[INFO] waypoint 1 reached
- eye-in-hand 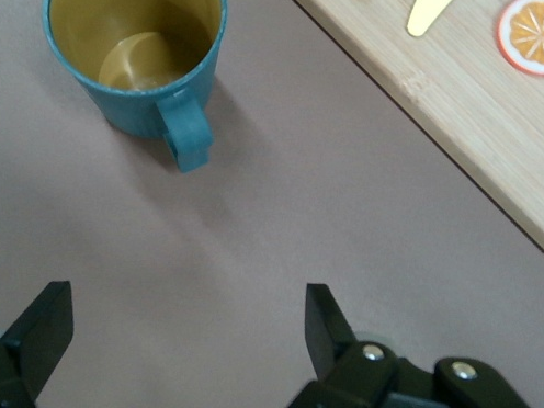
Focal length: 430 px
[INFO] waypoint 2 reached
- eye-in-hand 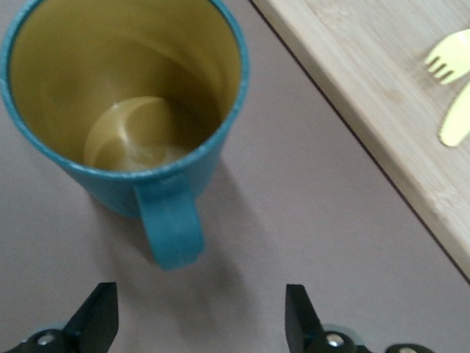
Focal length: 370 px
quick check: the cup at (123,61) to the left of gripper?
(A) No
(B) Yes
(B) Yes

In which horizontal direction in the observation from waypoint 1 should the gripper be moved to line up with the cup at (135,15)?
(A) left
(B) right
(A) left

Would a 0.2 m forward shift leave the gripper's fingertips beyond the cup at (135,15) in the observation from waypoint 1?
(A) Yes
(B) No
(A) Yes

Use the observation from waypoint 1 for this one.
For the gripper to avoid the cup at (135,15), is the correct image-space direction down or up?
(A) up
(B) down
(B) down

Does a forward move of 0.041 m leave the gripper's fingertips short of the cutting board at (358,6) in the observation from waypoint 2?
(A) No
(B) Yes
(B) Yes

